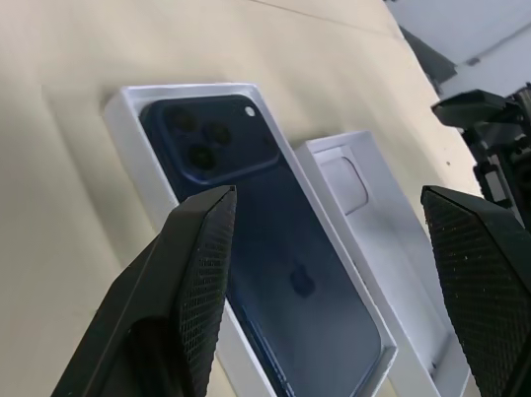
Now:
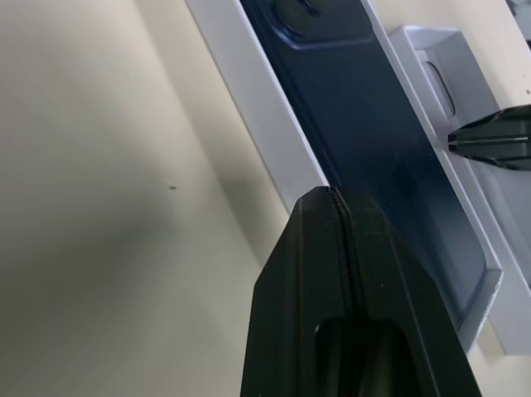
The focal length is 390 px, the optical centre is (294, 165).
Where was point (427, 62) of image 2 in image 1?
[342, 157]
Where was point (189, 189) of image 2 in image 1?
hidden
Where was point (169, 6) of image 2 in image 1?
[101, 155]
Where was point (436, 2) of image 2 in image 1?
[356, 97]
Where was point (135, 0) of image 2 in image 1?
[72, 156]
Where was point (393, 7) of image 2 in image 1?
[311, 111]
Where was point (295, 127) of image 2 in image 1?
hidden
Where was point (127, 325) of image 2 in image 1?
out of view
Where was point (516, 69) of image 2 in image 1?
[437, 143]
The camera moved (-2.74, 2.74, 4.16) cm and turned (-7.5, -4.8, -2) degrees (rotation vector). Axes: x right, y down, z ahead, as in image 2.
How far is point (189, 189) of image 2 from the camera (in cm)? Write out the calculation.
In image 1: hidden, so can't triangulate
Estimated depth ≈ 11.9 cm
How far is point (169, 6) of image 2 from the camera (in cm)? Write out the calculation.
In image 1: (101, 155)
Lens distortion: small
With the camera's turn undone = (101, 155) rotated by (7.5, 4.8, 2) degrees = (139, 99)
Shift in y = 99 - 6 = 93 px
Pixels from centre = 99 - 165 = -66 px
Depth = (focal length · move down - pixels from centre · move ahead) / shift = (390 · 2.74 - (-66) · 4.16) / 93 = (1068.6 - (-274.56)) / 93 = 1343.16 / 93 = 14.4 cm
